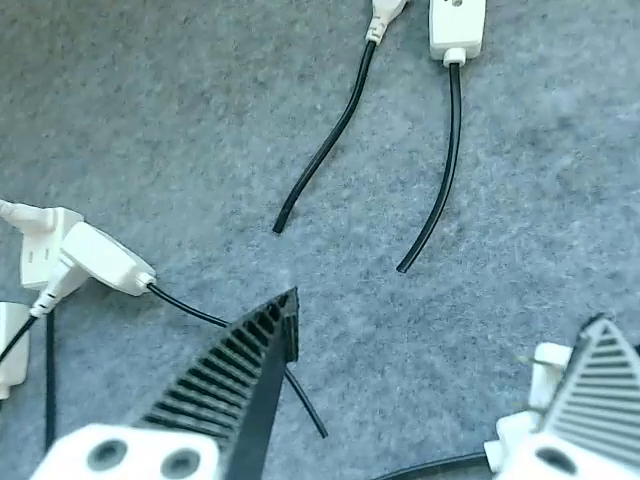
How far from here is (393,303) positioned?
9.10 inches

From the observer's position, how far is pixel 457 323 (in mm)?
221

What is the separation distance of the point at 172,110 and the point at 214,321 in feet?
0.49

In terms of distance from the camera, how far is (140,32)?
0.33 meters

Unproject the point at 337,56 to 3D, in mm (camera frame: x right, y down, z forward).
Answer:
(11, -117, 286)

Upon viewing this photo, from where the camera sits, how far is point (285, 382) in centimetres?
23.0

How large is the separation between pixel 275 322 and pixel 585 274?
168mm

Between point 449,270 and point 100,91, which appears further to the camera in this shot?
point 100,91

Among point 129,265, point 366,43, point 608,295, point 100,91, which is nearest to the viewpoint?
point 608,295

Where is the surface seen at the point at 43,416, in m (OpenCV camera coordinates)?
(-0.157, 0.099, 0.257)

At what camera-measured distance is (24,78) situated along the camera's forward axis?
343mm

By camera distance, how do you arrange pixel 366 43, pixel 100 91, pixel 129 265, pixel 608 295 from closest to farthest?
pixel 608 295 → pixel 129 265 → pixel 366 43 → pixel 100 91

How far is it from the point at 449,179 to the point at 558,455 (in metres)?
0.18

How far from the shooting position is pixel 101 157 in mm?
303

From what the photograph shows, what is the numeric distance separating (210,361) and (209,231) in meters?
0.18

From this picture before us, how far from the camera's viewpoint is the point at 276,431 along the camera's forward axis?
22.4 cm

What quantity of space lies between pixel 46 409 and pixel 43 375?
2.0cm

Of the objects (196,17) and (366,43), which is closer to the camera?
(366,43)

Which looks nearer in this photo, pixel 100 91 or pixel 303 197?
pixel 303 197

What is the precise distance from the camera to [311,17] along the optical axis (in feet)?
0.98

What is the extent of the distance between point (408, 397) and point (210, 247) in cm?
13.7

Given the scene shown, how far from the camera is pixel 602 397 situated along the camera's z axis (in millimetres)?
84

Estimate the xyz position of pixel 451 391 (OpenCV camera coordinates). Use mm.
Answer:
(62, 70, 213)
